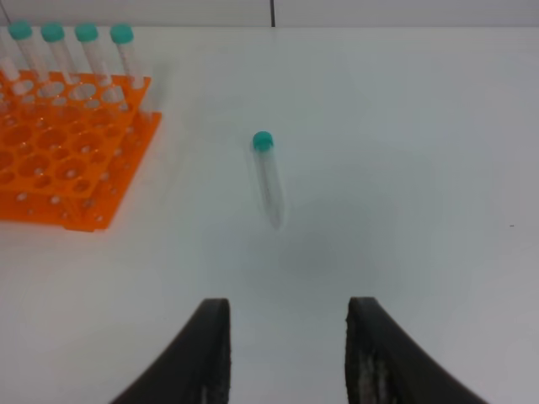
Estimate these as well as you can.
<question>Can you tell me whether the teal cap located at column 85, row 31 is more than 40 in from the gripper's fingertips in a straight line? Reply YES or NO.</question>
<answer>NO.</answer>
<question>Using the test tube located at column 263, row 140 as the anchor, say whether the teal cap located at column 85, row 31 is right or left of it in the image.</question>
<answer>Left.</answer>
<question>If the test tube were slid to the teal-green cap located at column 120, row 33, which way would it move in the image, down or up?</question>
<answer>Up.</answer>
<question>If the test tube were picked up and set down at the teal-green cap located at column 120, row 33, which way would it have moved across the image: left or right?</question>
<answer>Left.</answer>
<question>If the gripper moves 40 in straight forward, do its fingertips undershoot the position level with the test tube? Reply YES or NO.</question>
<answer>NO.</answer>
